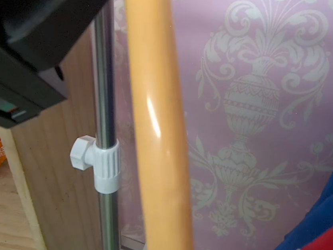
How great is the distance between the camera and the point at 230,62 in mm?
383

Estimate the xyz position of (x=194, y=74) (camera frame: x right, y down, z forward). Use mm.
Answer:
(43, -74, 411)

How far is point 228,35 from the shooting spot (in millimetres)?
367

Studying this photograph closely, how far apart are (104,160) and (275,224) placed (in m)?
0.382

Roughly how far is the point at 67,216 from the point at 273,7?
1.204ft

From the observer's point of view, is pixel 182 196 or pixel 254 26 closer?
pixel 182 196

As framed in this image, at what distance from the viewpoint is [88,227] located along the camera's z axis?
429 mm

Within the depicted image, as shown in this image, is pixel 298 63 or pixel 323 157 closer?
pixel 298 63

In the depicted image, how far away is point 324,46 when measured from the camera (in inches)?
13.16

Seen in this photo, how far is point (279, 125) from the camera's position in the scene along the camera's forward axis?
40.3 cm

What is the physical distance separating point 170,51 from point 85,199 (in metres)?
0.385

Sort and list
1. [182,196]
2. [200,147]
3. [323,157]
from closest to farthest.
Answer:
[182,196], [323,157], [200,147]

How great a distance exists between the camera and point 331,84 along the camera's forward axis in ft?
1.156

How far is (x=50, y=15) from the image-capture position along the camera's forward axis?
0.068 meters

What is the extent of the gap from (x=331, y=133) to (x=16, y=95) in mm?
414

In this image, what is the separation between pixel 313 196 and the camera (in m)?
0.440

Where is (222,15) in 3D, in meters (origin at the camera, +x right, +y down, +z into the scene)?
(0.077, -0.139, 0.358)

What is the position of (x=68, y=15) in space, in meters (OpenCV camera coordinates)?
(-0.026, -0.027, 0.071)

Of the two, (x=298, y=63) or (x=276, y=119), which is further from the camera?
(x=276, y=119)

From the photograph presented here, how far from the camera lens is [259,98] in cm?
39.4

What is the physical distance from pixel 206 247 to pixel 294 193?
0.769 ft

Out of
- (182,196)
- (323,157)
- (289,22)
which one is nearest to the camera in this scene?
(182,196)
